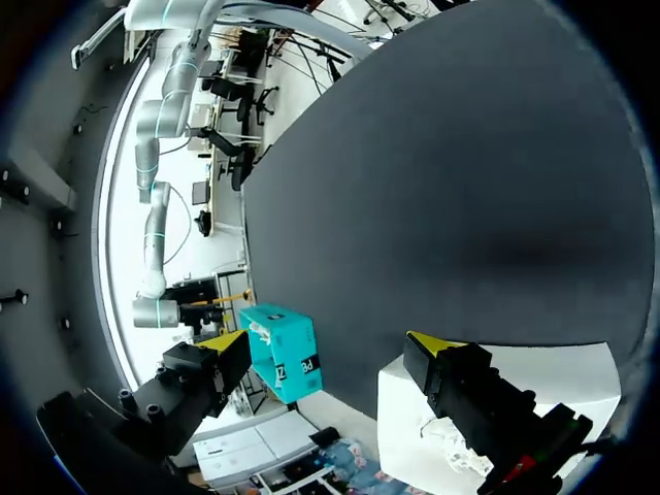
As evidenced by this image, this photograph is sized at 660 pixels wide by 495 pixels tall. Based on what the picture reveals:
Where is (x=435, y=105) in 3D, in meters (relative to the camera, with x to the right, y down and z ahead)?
(0.196, -0.267, 0.293)

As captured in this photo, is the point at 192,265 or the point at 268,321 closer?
the point at 268,321

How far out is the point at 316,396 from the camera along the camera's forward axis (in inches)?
92.96

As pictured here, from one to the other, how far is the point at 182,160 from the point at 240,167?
1501 mm

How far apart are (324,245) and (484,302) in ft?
1.398

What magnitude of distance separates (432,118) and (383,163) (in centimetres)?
14.5

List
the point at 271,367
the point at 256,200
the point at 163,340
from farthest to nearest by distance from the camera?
the point at 163,340 > the point at 256,200 > the point at 271,367

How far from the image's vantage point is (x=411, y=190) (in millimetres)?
370

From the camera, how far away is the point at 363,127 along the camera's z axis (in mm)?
438

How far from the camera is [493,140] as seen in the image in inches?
9.03

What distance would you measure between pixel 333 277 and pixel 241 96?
10.698 feet

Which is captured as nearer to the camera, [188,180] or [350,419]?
[350,419]

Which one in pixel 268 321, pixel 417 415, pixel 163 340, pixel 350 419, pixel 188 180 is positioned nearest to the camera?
pixel 417 415

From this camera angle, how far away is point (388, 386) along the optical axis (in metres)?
0.272

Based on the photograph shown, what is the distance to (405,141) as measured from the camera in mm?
361

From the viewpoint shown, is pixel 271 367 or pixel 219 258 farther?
pixel 219 258

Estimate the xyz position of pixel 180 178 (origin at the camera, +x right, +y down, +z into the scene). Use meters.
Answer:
(-2.306, -1.163, 2.713)

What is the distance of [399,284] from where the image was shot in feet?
1.361

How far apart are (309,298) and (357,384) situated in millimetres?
308

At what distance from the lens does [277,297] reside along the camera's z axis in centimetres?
89.8

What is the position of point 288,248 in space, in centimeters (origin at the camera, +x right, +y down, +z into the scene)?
(-14.3, -1.8, 77.8)

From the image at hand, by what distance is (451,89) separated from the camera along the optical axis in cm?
25.8

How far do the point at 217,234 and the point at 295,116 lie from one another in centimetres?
209.1
